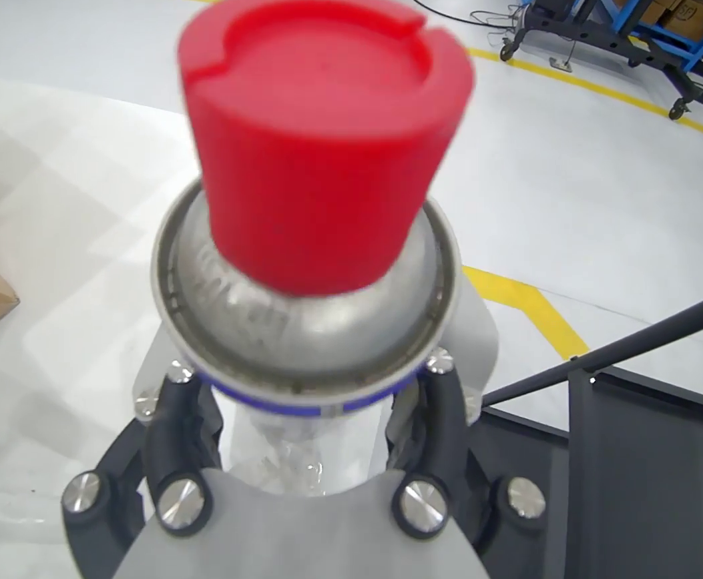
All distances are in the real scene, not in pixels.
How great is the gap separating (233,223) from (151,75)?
6.211 feet

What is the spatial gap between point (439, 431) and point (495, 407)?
2.810 feet

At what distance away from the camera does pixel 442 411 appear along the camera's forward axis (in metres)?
0.077

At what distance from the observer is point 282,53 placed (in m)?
0.036

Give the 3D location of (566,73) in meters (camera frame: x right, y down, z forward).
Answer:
(1.229, -1.231, 1.847)

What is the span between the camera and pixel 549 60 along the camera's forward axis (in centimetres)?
190.3

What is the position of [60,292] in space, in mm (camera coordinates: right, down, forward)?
(-212, 3, 204)

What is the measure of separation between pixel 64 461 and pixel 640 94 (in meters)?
2.863

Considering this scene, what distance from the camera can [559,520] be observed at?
0.636 meters

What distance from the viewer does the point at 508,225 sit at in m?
1.181

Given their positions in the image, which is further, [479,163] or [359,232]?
[479,163]

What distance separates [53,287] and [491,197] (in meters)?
1.309

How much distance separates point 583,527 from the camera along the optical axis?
0.363m

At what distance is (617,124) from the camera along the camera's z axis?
1.671 metres

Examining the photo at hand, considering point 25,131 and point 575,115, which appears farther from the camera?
point 575,115

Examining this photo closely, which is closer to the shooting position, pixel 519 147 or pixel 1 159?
pixel 1 159

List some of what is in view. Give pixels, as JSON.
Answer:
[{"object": "red cap", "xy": [319, 140]}]

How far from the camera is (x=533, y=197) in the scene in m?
1.277
